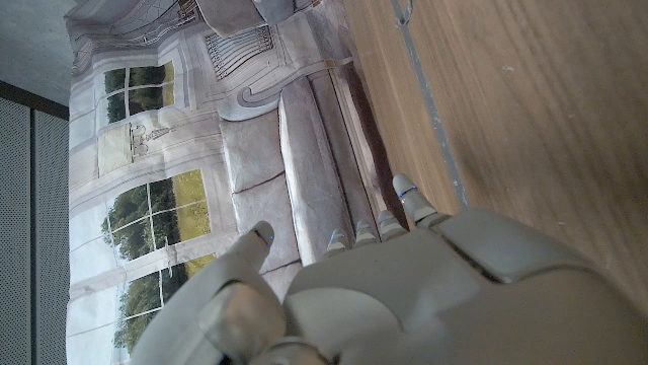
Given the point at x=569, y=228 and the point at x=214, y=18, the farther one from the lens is the point at x=214, y=18.
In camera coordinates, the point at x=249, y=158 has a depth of 22.1 inches.
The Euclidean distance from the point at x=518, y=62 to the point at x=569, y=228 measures 3.3 inches.
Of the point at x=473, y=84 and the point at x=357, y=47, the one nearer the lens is the point at x=473, y=84.
